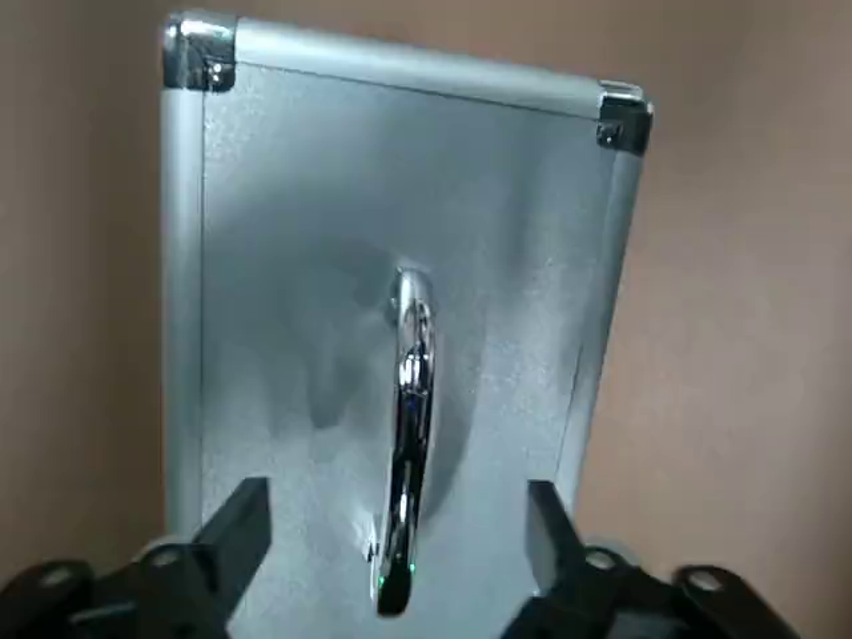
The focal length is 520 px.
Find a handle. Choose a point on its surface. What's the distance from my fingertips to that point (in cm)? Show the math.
Where the fingertips would meet: at (400, 494), depth ~ 15.6 cm
Handle: at (413, 292), depth ~ 15.5 cm
Ahead = object depth - fingertip depth = 15.5 - 15.6 = -0.1 cm
Right of the fingertips ~ 0.4 cm
Down from the fingertips ~ -6.1 cm
Total distance = sqrt(ahead**2 + right**2 + down**2) = sqrt((-0.1)**2 + 0.4**2 + (-6.1)**2) = 6.1 cm
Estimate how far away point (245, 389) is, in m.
0.170
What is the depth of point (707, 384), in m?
0.384
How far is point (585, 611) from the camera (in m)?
0.080
